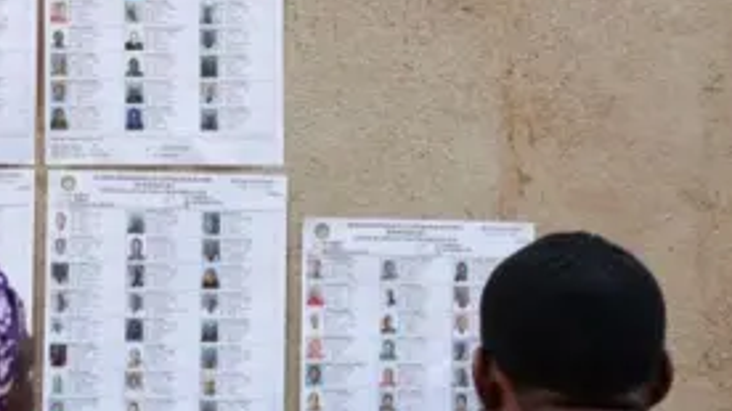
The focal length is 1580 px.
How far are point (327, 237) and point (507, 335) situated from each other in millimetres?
1037

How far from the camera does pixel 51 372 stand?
9.20ft

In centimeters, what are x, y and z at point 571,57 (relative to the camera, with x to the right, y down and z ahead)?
(39, -28, 307)

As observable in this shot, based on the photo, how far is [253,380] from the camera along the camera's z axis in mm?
2858

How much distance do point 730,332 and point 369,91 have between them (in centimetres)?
83

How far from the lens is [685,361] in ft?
10.1

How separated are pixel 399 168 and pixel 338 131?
0.44 feet

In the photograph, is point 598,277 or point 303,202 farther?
point 303,202

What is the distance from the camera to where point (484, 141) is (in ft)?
9.91

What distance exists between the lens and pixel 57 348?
9.22 feet

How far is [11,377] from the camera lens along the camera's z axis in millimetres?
1706

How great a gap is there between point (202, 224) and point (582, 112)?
2.49ft

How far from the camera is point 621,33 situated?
10.2 ft

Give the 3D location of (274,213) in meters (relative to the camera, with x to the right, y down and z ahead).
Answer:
(-0.17, 0.01, 2.90)

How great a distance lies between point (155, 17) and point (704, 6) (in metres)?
1.06

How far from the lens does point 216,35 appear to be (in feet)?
9.53

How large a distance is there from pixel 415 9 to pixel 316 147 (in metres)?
0.33

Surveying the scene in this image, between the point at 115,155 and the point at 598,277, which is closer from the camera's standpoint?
the point at 598,277

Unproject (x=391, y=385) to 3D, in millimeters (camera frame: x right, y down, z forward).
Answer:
(45, 332, 2920)

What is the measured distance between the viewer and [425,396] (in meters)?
2.93

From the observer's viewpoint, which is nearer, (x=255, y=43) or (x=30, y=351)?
(x=30, y=351)
